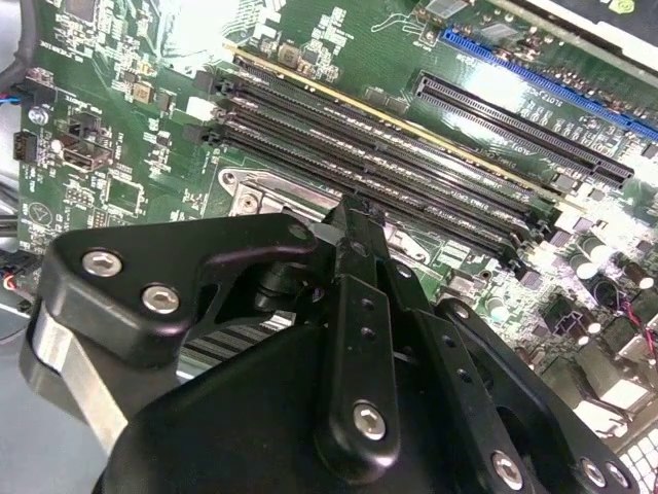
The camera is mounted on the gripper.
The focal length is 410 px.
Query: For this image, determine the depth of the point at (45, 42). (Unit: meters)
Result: The point at (45, 42) sits about 0.164 m away.
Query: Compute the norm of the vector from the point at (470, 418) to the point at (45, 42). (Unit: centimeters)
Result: My estimate is 20.2 cm.
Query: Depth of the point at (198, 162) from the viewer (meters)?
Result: 0.180 m or so.
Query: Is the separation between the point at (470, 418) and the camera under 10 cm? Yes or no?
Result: Yes
